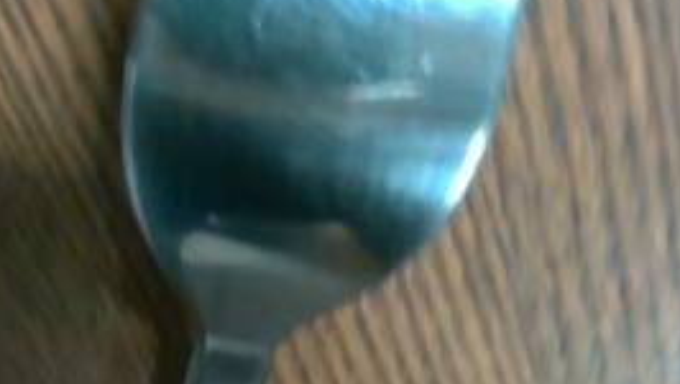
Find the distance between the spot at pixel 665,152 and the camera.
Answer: It's 8.3 cm away.
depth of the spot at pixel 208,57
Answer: 6.6 cm or so.
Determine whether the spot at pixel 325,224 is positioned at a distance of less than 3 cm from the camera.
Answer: No.
